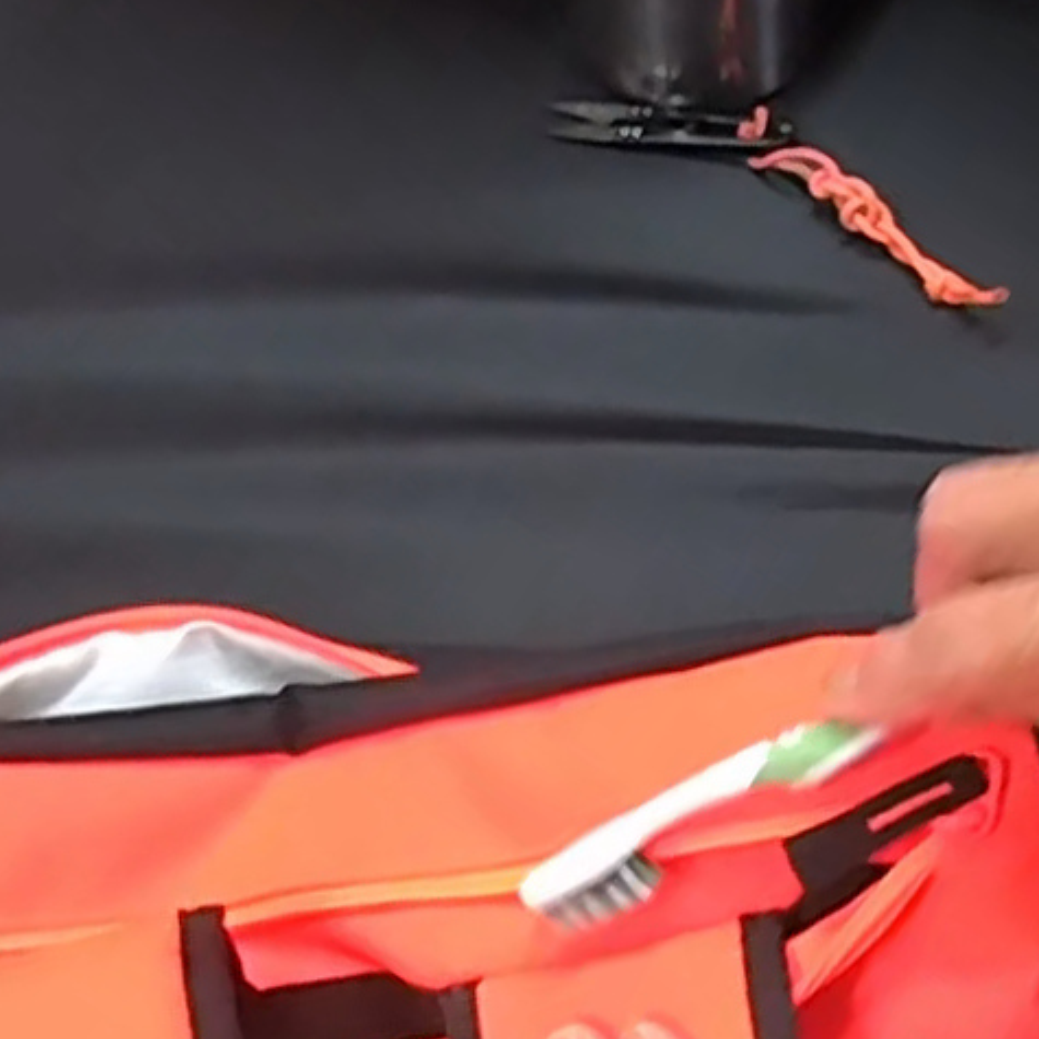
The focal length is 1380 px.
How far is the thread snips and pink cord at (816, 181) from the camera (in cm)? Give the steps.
Edge pixels: (559, 101), (1008, 299)
True size ≈ 18.1 cm
Size in pixels = √((1008 - 559)² + (299 - 101)²) = 491 px
Distance from the camera = focal length · true size / size in pixels = 1380 · 18.1 / 491 = 50.9 cm
